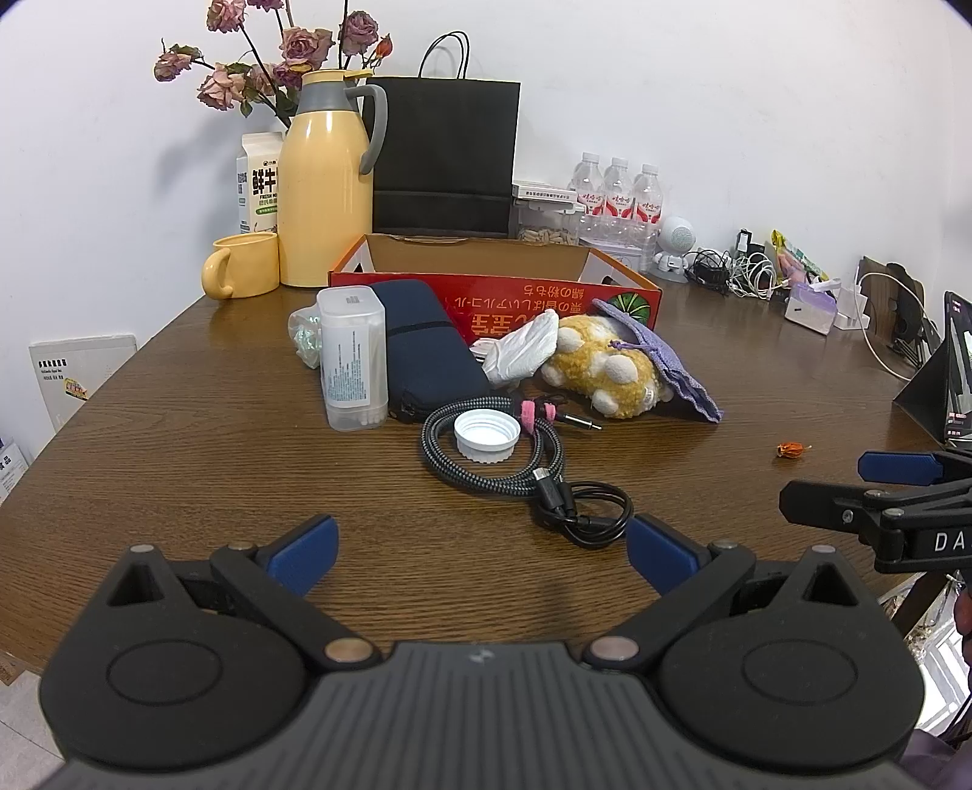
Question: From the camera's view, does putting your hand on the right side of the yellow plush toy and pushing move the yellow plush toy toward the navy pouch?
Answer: yes

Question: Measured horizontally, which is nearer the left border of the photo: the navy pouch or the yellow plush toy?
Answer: the navy pouch

